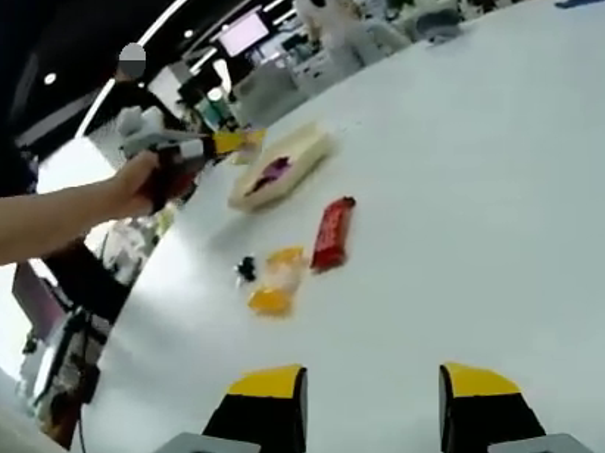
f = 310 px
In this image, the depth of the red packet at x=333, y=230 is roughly 11.2 inches.
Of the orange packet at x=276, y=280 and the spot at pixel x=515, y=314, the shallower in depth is the spot at pixel x=515, y=314.
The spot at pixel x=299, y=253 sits 11.5 inches from the camera.
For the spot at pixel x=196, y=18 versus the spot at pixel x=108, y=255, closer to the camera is the spot at pixel x=108, y=255.
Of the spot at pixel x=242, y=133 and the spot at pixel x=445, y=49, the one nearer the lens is the spot at pixel x=242, y=133.
